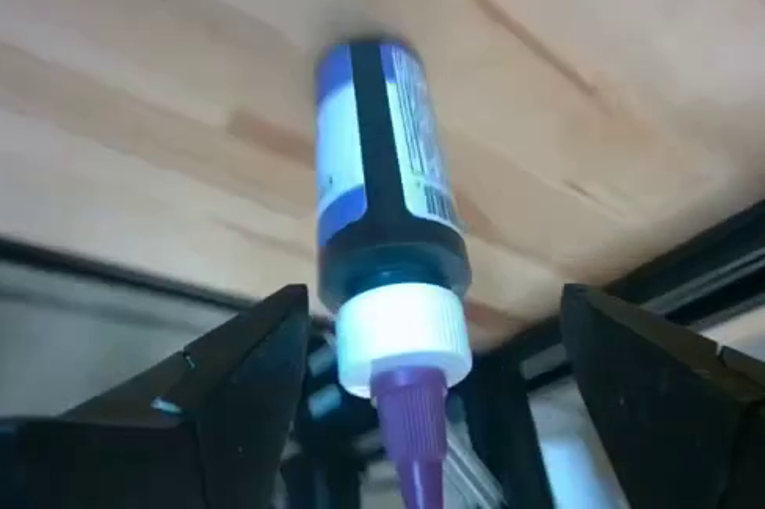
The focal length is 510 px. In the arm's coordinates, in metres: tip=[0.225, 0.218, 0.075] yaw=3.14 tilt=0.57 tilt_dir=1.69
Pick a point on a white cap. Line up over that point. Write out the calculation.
White cap: at (398, 321)
Going straight down, the gripper lands at: (449, 314)
Offset right in the image ≈ -0.011 m
Offset up in the image ≈ 0.009 m
Image right, in the arm's axes = (cos(yaw), sin(yaw)) = (cos(3.14), sin(3.14)) = (-1.000, 0.002)
Image up, in the arm's axes = (-sin(yaw), cos(yaw)) = (-0.002, -1.000)
Move = offset right × image right + offset up × image up = -0.011 × (-1.000, 0.002) + 0.009 × (-0.002, -1.000) = (0.011, -0.009) m
Target = tip + move = (0.225, 0.218) + (0.011, -0.009) = (0.236, 0.209) m
Distance to move = √(0.011² + (-0.009)²) = 0.014 m
Lined up to begin with (within 0.02 m)? 0.014 < 0.02, so yes
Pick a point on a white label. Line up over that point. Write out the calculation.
White label: at (413, 119)
Going straight down, the gripper lands at: (449, 314)
Offset right in the image ≈ -0.003 m
Offset up in the image ≈ 0.011 m
Image right, in the arm's axes = (cos(yaw), sin(yaw)) = (cos(3.14), sin(3.14)) = (-1.000, 0.002)
Image up, in the arm's axes = (-sin(yaw), cos(yaw)) = (-0.002, -1.000)
Move = offset right × image right + offset up × image up = -0.003 × (-1.000, 0.002) + 0.011 × (-0.002, -1.000) = (0.003, -0.011) m
Target = tip + move = (0.225, 0.218) + (0.003, -0.011) = (0.228, 0.207) m
Distance to move = √(0.003² + (-0.011)²) = 0.011 m
Lined up to begin with (within 0.02 m)? 0.011 < 0.02, so yes
